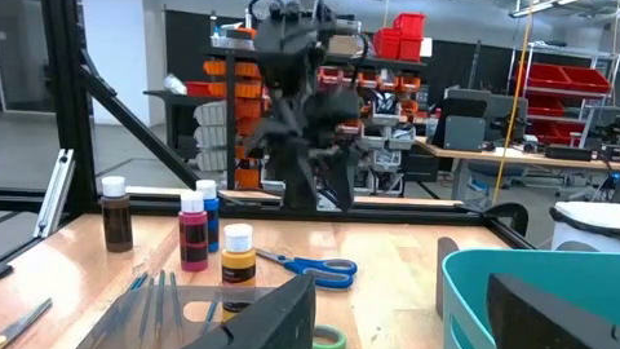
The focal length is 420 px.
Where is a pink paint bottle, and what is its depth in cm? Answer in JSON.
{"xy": [193, 215], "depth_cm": 51.6}
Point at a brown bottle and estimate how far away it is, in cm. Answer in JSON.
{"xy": [115, 202], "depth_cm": 54.4}
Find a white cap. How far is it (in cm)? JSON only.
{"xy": [238, 230], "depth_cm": 42.8}
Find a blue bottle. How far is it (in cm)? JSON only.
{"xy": [207, 185], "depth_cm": 56.8}
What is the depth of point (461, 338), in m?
0.294
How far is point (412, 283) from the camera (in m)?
0.552
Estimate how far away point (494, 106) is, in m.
2.746
